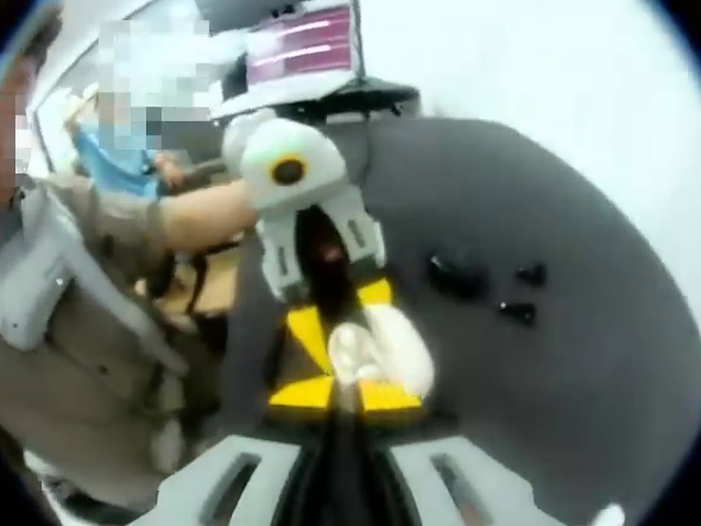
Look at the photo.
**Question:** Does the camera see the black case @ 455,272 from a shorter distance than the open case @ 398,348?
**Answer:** Nope.

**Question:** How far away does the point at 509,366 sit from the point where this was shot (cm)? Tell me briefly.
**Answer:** From where the picture was taken, the point at 509,366 is about 15.0 cm away.

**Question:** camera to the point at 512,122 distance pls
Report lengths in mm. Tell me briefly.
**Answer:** From the lens, the point at 512,122 is about 568 mm away.

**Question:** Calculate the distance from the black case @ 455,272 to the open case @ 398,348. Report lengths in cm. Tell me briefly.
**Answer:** The open case @ 398,348 lies at a distance from the black case @ 455,272 of about 10.7 cm.

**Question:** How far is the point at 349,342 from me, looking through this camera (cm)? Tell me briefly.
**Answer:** The estimated depth of the point at 349,342 from the camera is 13.8 cm.

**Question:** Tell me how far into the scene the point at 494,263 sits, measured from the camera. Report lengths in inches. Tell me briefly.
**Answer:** The point at 494,263 has a depth from the camera of 8.7 in.

